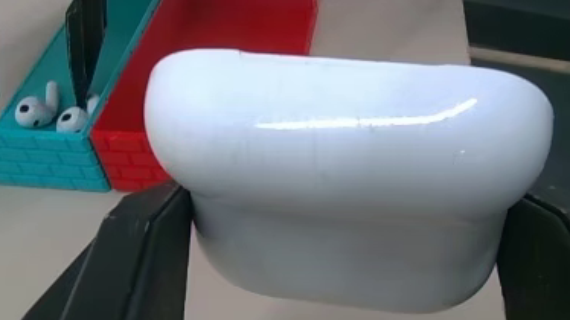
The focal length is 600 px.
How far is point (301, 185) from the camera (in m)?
0.081
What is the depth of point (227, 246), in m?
0.097
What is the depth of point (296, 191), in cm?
8.1
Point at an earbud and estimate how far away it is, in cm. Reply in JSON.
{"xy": [32, 112], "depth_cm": 26.9}
